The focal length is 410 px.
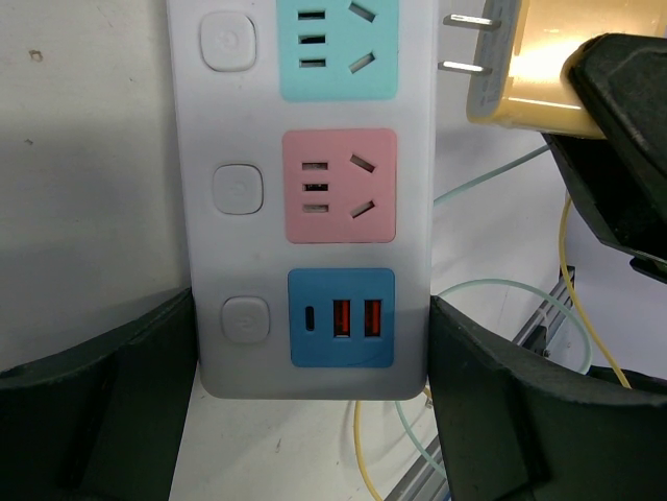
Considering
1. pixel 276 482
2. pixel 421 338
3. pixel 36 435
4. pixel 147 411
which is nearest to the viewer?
pixel 36 435

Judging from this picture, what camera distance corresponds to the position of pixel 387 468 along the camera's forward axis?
0.934 feet

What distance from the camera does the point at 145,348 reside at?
100 millimetres

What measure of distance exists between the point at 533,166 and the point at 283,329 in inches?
16.25

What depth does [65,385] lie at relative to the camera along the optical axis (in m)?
0.071

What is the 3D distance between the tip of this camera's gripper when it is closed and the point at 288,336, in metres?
0.021

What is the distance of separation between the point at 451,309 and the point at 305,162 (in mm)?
64

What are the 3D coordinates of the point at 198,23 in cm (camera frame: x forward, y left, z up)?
(11.4, 3.7, 6.4)

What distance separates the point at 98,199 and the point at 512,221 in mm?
387

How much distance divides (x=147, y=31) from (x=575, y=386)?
150 mm

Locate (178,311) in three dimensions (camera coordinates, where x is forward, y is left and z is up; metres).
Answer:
(0.122, 0.046, -0.018)

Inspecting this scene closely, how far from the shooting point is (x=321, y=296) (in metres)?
0.130

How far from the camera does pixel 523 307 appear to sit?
19.21 inches

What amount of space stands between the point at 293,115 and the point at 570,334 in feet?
2.471

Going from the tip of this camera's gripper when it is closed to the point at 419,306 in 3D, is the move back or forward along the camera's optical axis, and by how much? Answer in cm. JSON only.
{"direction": "back", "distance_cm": 2.1}

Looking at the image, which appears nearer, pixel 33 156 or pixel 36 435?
pixel 36 435

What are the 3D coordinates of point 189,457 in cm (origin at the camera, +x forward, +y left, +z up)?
(16.0, 5.7, -8.1)

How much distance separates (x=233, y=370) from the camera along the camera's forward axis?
13.5cm

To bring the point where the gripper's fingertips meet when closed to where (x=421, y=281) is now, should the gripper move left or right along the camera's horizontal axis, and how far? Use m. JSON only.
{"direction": "right", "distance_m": 0.034}

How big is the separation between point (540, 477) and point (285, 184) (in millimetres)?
94

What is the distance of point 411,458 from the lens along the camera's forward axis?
311 mm

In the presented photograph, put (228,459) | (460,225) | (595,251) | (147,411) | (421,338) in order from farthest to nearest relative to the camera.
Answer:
(595,251) > (460,225) > (228,459) > (421,338) > (147,411)

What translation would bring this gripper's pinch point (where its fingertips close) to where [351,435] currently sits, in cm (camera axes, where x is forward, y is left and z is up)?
(9.5, -1.8, -9.2)

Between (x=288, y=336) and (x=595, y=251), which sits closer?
(x=288, y=336)

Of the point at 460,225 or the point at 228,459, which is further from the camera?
the point at 460,225

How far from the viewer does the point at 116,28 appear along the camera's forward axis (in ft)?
0.401

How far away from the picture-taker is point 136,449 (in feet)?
0.317
